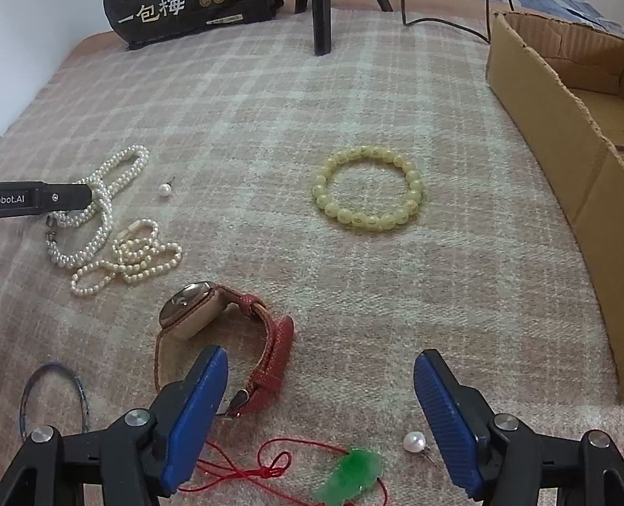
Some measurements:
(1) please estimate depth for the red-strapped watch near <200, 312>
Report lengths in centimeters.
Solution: 14.2 cm
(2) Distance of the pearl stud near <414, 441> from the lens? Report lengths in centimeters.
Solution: 11.5 cm
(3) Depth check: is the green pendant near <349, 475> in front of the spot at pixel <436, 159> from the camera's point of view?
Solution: Yes
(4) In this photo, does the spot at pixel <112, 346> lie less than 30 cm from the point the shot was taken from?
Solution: Yes
